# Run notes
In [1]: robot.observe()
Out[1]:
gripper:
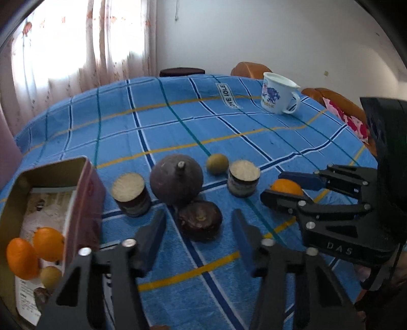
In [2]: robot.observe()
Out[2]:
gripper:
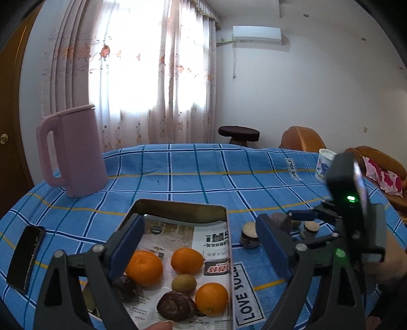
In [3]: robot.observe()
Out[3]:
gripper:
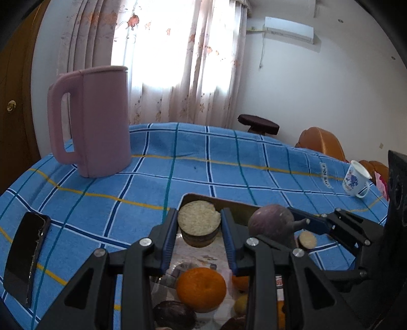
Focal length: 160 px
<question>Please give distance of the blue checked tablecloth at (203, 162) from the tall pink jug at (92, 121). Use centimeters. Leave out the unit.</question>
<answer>25.2</answer>
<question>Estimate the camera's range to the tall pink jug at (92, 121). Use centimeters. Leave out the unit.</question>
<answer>21.6</answer>
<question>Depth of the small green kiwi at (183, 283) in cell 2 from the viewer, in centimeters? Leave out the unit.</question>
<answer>14.0</answer>
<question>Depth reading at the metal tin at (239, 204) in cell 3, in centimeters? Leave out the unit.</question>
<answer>19.5</answer>
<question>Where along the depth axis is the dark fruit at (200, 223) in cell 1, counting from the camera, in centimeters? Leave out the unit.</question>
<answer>11.7</answer>
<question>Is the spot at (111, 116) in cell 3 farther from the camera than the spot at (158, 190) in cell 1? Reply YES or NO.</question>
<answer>YES</answer>
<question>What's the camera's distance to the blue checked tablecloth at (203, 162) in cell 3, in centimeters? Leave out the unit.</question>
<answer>35.4</answer>
